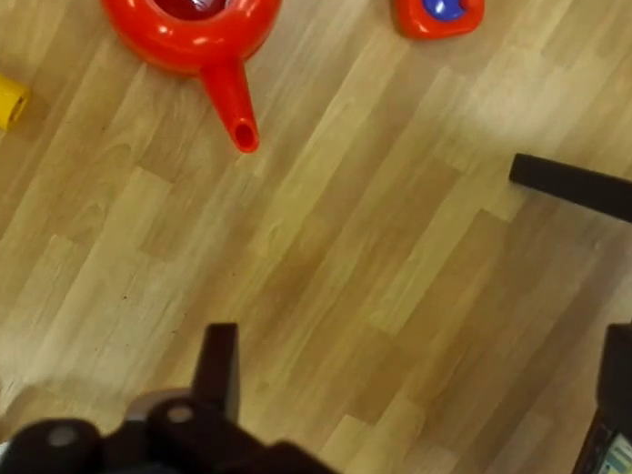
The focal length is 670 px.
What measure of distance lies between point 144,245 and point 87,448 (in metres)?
0.353

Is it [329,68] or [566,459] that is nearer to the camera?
[329,68]

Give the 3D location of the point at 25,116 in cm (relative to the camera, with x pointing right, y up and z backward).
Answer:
(-17.9, 7.4, -41.1)

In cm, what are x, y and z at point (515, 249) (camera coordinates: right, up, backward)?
(14.4, -1.0, -48.8)

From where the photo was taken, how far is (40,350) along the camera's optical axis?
1.480ft

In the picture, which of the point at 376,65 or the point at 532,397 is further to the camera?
the point at 532,397

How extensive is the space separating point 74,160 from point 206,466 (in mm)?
363

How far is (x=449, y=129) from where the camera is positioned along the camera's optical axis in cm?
45.7

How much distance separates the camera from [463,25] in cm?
40.9

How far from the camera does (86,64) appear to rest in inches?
16.10

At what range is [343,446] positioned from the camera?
51.0cm

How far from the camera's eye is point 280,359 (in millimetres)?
483

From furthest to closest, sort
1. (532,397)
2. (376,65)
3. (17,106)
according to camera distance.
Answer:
1. (532,397)
2. (376,65)
3. (17,106)

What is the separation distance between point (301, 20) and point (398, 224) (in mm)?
150

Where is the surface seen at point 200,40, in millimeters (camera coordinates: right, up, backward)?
(-58, 99, -340)

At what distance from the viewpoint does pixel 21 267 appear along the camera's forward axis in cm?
43.4

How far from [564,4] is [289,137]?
0.198 meters

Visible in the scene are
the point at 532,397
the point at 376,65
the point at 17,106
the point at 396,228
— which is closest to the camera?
the point at 17,106

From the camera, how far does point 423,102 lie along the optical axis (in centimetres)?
44.9

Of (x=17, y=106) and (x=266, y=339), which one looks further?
(x=266, y=339)

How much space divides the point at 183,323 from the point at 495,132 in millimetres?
252

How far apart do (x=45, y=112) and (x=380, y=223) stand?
230mm

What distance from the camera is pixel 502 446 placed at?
0.531 meters
